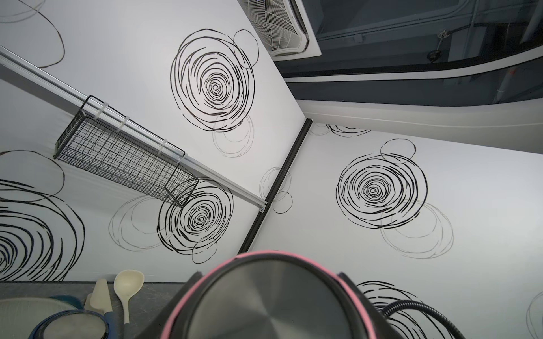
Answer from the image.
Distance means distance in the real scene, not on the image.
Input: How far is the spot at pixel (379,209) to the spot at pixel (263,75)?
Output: 27.7 inches.
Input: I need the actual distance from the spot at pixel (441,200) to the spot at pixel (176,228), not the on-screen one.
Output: 37.7 inches.
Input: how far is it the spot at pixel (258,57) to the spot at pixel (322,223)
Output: 28.0 inches.
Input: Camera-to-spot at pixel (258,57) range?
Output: 30.5 inches.
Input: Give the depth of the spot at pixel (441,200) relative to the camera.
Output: 25.7 inches.
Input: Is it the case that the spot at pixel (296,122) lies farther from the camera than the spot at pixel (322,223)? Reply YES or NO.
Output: YES.
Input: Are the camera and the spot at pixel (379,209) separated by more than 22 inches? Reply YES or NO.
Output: YES.
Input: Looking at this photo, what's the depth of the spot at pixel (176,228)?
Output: 28.6 inches.
